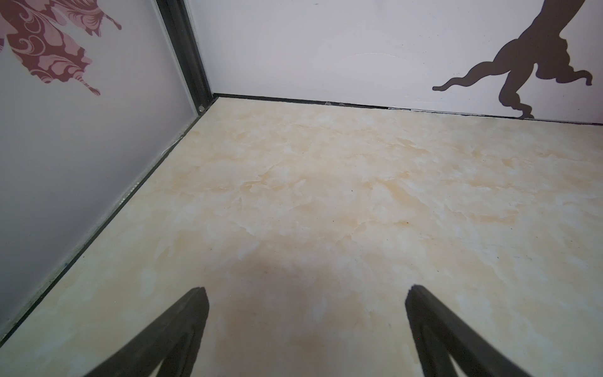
- whats closer to the camera point (x=242, y=101) or point (x=304, y=356)
Answer in a sentence.
- Looking at point (x=242, y=101) and point (x=304, y=356), what sits nearer the lens is point (x=304, y=356).
- whats closer to the camera point (x=517, y=137) or point (x=551, y=303)
Answer in a sentence.
- Looking at point (x=517, y=137) and point (x=551, y=303), what sits nearer the lens is point (x=551, y=303).
- whats closer to the camera point (x=404, y=265) or point (x=415, y=123)
Answer in a sentence.
- Looking at point (x=404, y=265) and point (x=415, y=123), what sits nearer the lens is point (x=404, y=265).
- distance from point (x=79, y=326) to point (x=404, y=265)? Report lengths in mm. Answer in a sentence.
- The actual distance between point (x=79, y=326) and point (x=404, y=265) is close to 265 mm.
- What's the range from the camera to point (x=79, y=326)? Report lengths in mm. Answer in a sentence.
- Along the camera's viewing axis, point (x=79, y=326) is 158 mm out.
- Calculate the distance from point (x=551, y=303) to point (x=517, y=137). Report lengths in mm. Answer in a sentence.
- The direct distance between point (x=551, y=303) and point (x=517, y=137) works out to 255 mm.
- How far is point (x=242, y=101) from point (x=304, y=356)? Report lengths in mm. Answer in a sentence.
- Point (x=242, y=101) and point (x=304, y=356) sit about 377 mm from each other.
